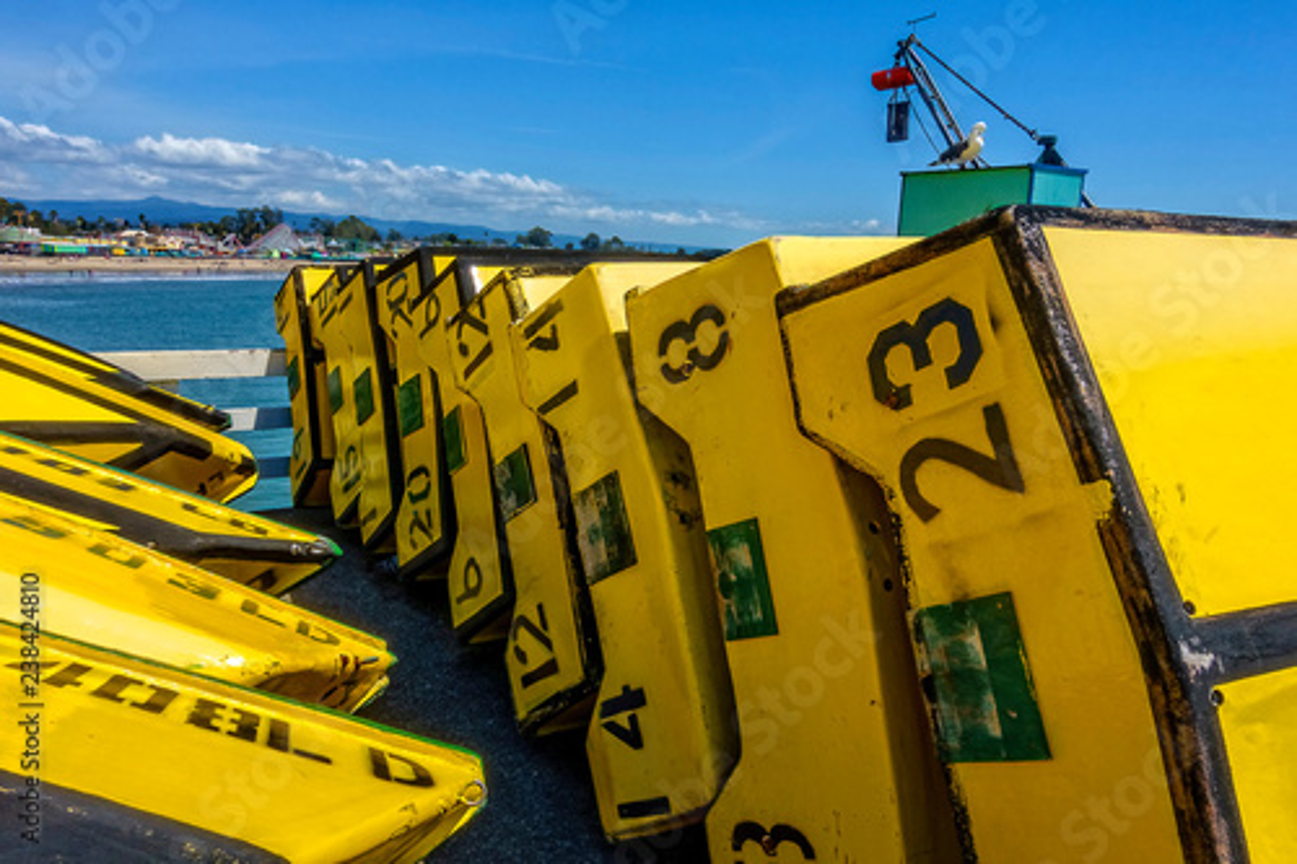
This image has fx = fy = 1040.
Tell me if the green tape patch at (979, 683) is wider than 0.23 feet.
Yes.

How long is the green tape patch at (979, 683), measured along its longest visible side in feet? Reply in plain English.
The actual length of the green tape patch at (979, 683) is close to 0.9 feet.

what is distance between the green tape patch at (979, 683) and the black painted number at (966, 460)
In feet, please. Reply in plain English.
The green tape patch at (979, 683) and the black painted number at (966, 460) sit about 1.2 feet from each other.

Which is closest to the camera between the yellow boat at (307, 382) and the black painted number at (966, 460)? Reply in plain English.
In the comparison between the yellow boat at (307, 382) and the black painted number at (966, 460), the closer to the camera is the black painted number.

